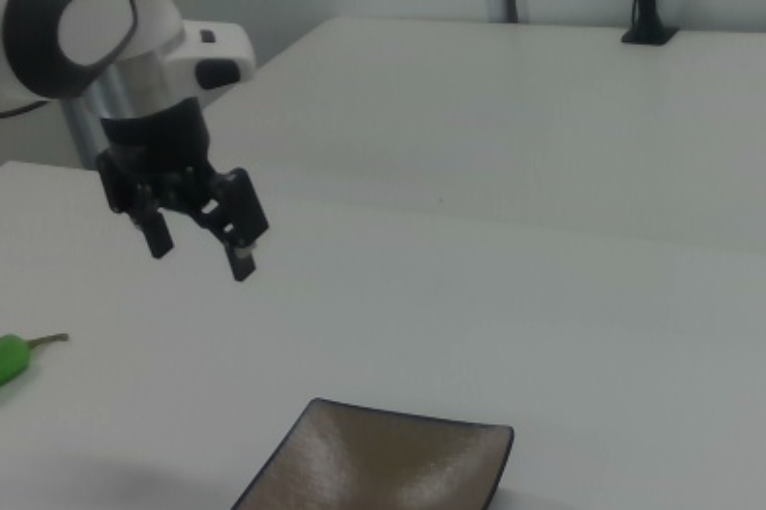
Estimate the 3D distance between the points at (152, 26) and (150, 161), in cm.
10.9
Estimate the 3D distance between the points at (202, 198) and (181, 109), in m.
0.08
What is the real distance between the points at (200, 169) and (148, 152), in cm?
4.6
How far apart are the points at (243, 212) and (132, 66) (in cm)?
14.4
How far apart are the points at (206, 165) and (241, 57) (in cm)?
10.0
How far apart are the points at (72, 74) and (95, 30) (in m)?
0.03
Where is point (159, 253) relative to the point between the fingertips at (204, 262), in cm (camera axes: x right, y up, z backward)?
-4.2, 0.9, -1.3
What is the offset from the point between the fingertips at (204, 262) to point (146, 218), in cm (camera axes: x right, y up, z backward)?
-4.7, 3.8, 0.9
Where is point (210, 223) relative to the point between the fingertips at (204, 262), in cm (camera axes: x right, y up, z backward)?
2.1, 3.0, 6.7
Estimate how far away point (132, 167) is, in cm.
91.0
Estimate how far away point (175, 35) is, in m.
0.87
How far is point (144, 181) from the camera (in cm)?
95.0
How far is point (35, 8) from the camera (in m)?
0.73
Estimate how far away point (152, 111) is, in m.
0.89
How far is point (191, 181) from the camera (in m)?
0.93
